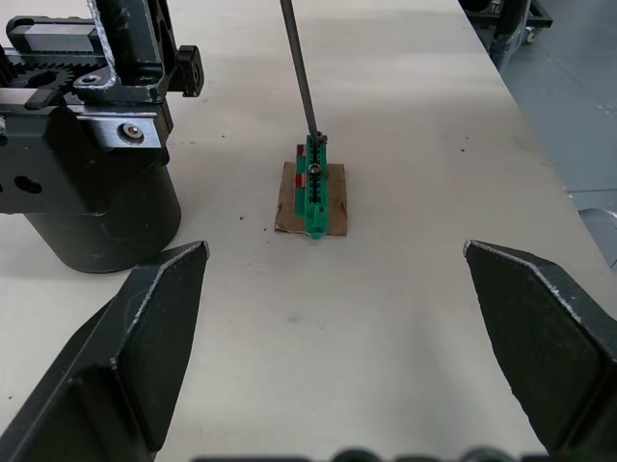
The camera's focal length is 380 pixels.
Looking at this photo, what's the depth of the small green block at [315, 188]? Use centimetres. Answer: Around 14.7cm.
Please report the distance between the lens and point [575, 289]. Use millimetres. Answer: Around 69mm.
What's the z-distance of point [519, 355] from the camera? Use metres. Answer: Around 0.078m.
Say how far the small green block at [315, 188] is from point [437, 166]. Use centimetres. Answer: Around 6.2cm.
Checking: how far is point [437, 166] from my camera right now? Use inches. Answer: Around 6.8in.
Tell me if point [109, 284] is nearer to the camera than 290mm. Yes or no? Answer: Yes.
